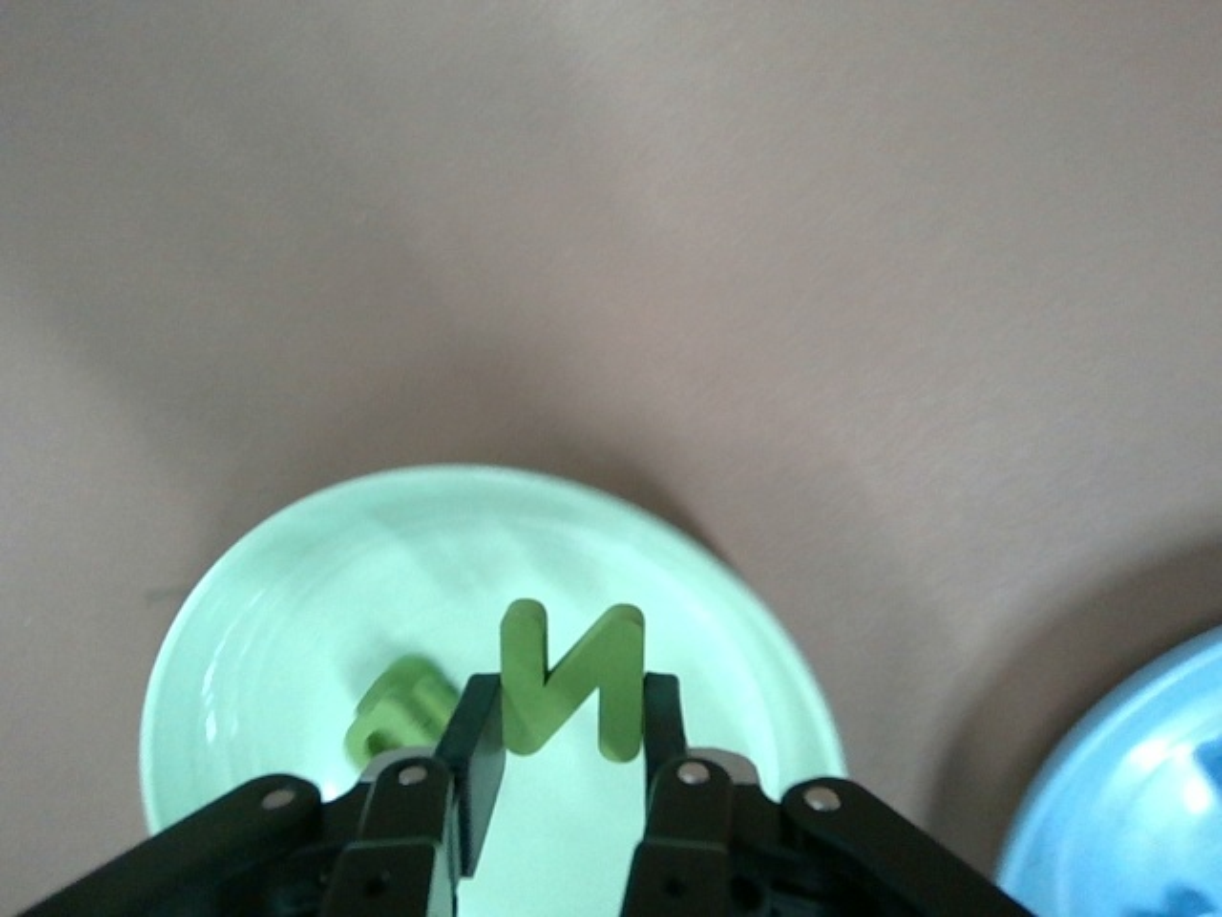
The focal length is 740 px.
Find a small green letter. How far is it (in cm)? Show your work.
Location: (604, 663)
Edge pixels: (503, 681), (642, 681)
Span in the image = 642 - 503 = 139 px
Real span ≈ 2.9 cm
Depth = focal length * real span / span in the image = 740 * 2.9 / 139 = 15.4 cm
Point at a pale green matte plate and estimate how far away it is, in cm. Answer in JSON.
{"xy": [388, 564], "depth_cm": 21.3}
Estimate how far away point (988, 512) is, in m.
0.198
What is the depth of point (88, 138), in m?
0.204
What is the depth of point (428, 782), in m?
0.115
